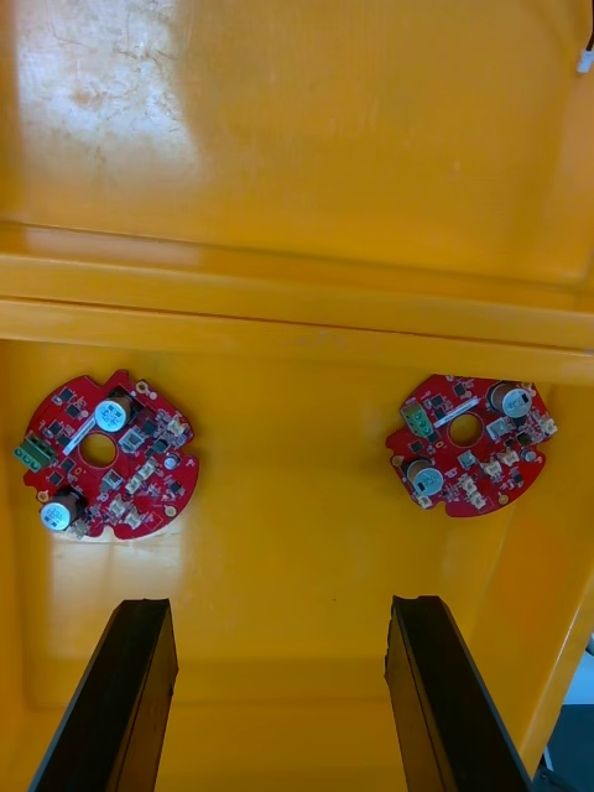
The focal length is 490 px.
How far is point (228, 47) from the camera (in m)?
0.206
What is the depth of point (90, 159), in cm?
21.5
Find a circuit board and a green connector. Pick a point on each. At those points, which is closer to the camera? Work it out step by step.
Circuit board: pixel (504, 454), depth ≈ 27.3 cm
Green connector: pixel (31, 452), depth ≈ 24.3 cm
Compare the depths: 24.3 < 27.3
Answer: green connector
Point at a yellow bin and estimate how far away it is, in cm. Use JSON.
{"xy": [290, 232], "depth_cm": 23.4}
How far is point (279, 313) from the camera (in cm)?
18.2
